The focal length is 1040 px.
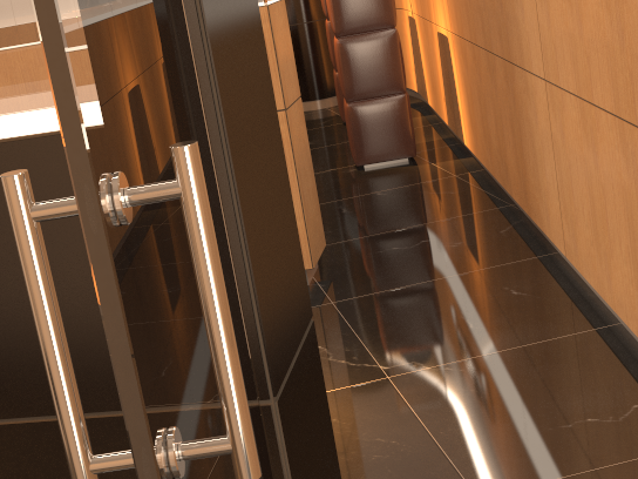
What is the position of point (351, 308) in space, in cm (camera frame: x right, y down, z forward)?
(15, 32, 498)

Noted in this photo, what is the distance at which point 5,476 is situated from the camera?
195cm

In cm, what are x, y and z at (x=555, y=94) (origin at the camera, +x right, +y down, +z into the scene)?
(101, -62, 450)

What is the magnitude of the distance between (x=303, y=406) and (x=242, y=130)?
1.85 feet

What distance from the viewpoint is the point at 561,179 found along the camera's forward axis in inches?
184

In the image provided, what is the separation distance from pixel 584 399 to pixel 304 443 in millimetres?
1974

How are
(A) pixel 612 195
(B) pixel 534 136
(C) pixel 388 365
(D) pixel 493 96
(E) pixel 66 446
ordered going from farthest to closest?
(D) pixel 493 96, (B) pixel 534 136, (C) pixel 388 365, (A) pixel 612 195, (E) pixel 66 446

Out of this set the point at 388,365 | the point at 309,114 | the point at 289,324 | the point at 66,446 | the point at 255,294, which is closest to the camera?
the point at 66,446

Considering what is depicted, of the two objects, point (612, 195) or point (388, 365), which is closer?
point (612, 195)

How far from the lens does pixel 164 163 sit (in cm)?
118

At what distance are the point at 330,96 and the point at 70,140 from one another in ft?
34.2

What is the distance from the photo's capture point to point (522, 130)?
5.37 m

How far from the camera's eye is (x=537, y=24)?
459 centimetres

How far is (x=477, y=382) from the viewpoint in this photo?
3.98 m

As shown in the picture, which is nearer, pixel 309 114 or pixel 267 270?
pixel 267 270

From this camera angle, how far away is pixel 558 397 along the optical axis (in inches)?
148

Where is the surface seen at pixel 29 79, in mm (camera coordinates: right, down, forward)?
(-486, -269, 1716)

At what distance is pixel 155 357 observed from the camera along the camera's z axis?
953 millimetres

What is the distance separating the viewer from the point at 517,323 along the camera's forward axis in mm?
4475

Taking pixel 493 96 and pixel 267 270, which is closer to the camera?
pixel 267 270

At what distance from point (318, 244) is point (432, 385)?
1.63 meters

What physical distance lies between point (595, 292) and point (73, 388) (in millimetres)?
3994

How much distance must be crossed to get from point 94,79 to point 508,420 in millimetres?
2992
